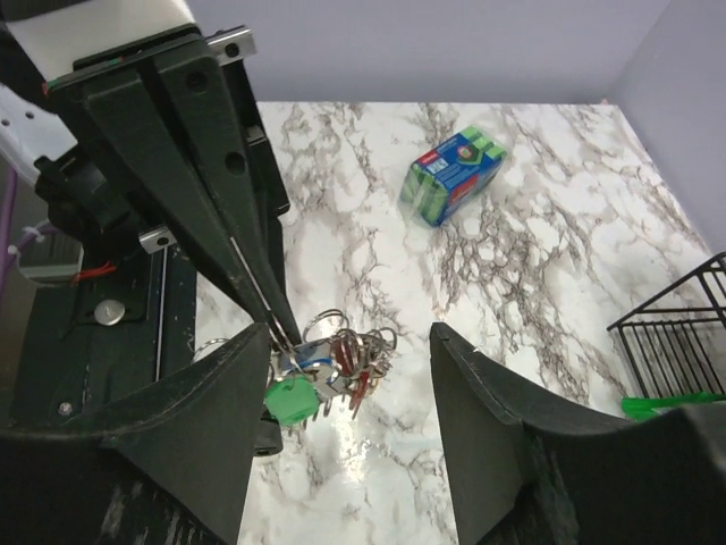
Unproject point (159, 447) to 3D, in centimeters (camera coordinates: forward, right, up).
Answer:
(6.9, -3.2, -2.7)

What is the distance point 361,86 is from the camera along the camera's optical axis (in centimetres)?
71.9

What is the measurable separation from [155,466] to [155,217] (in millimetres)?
177

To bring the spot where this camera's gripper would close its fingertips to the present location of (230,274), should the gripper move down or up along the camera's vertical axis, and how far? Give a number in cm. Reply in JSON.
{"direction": "up", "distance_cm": 2.0}

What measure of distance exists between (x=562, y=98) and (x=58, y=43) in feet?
2.760

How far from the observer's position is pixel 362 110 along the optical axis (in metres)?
0.690

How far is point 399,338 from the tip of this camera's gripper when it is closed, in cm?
35.9

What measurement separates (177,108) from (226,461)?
0.128m

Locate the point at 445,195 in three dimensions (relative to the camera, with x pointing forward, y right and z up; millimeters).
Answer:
(535, 95, 95)

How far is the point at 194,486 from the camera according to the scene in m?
0.083

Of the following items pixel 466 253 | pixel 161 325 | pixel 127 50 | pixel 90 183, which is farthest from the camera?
pixel 466 253

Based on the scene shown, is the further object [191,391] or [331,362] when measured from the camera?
[331,362]

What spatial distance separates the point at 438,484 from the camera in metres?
0.430

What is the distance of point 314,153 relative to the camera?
24.78 inches

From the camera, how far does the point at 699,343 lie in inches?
21.31

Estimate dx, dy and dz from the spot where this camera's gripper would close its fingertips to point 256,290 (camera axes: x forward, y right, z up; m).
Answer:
(0.040, -0.040, 0.013)

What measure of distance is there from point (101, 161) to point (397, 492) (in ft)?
1.235

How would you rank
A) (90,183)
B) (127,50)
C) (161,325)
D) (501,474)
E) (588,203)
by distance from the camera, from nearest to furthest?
(501,474), (127,50), (90,183), (161,325), (588,203)

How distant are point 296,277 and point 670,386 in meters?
0.456

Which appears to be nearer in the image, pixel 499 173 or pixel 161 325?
pixel 161 325

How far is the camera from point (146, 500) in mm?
65

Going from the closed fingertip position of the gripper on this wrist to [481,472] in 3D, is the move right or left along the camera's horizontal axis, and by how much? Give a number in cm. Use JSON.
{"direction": "right", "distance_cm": 2.8}

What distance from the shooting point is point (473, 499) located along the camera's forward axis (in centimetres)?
9.2

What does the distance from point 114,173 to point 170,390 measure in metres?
0.131

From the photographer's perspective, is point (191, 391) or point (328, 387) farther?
point (328, 387)

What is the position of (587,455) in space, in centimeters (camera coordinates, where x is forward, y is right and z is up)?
(4.5, 2.3, -1.8)

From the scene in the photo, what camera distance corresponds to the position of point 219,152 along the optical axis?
176 millimetres
